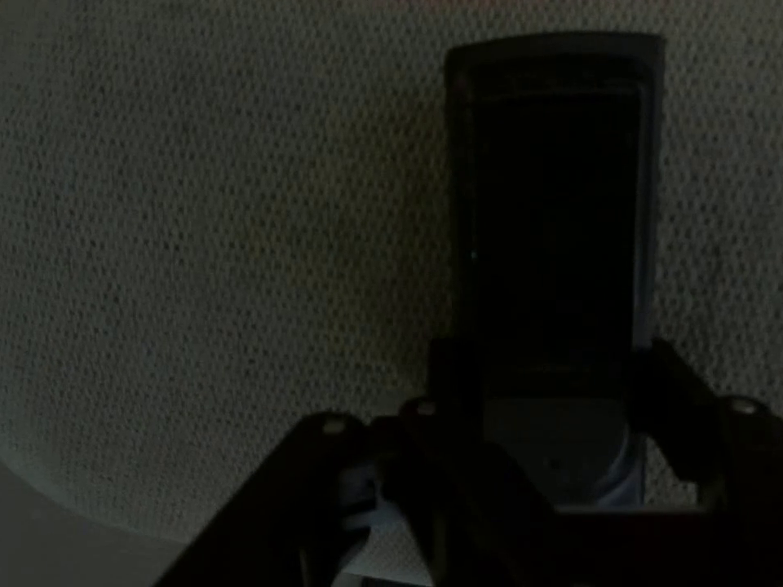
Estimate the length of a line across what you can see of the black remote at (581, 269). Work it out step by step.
True size ≈ 5.0 cm
Edge pixels: (454, 264), (653, 272)
Size in pixels = √((653 − 454)² + (272 − 264)²) = 199 px
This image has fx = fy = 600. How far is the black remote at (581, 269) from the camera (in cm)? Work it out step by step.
Distance from the camera = focal length × true size ÷ size in pixels = 600 × 5.0 ÷ 199 = 15.1 cm
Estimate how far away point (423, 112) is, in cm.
16.7
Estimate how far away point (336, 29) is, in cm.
17.3
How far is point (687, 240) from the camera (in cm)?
16.3
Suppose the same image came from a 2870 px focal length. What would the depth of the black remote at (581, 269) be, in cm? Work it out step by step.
Distance from the camera = focal length × true size ÷ size in pixels = 2870 × 5.0 ÷ 199 = 72.1 cm
